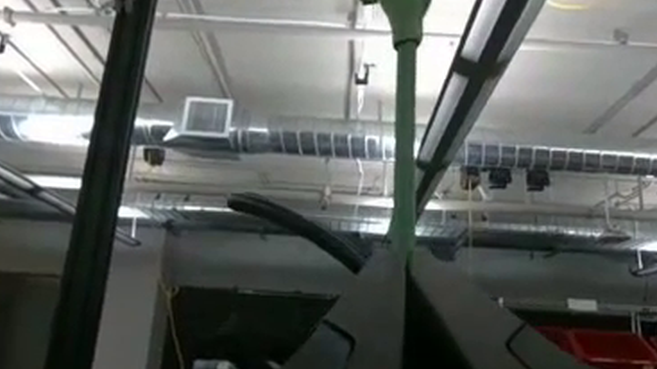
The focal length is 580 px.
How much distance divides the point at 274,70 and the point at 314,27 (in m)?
0.562

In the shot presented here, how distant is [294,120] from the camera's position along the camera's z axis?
3.989 m

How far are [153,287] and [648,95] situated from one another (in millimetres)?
4103

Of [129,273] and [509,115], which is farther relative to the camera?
[129,273]

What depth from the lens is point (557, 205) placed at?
4921mm

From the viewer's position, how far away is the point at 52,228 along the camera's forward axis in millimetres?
5013

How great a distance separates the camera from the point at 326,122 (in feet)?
13.017

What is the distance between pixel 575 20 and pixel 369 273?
342.4cm

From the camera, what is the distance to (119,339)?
4813 millimetres

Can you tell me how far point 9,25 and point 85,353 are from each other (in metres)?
3.380

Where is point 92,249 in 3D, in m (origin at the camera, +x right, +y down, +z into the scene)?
(-0.248, 0.069, 0.616)

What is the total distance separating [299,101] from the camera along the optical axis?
405.2 centimetres

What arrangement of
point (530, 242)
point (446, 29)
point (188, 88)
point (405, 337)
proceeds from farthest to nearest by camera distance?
point (530, 242) → point (188, 88) → point (446, 29) → point (405, 337)

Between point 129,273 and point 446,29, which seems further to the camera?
point 129,273

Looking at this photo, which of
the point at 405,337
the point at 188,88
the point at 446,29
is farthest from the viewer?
the point at 188,88

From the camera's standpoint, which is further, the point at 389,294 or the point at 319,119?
the point at 319,119

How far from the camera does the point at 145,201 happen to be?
488.4 cm

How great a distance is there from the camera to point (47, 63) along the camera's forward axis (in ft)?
12.098

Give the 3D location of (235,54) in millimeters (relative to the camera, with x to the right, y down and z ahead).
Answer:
(-577, -808, 3608)

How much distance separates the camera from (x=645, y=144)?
13.395 feet

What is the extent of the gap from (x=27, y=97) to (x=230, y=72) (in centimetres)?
135.6

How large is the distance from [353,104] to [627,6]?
1.785m

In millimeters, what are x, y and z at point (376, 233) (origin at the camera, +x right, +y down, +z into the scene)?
(422, 426, 5018)
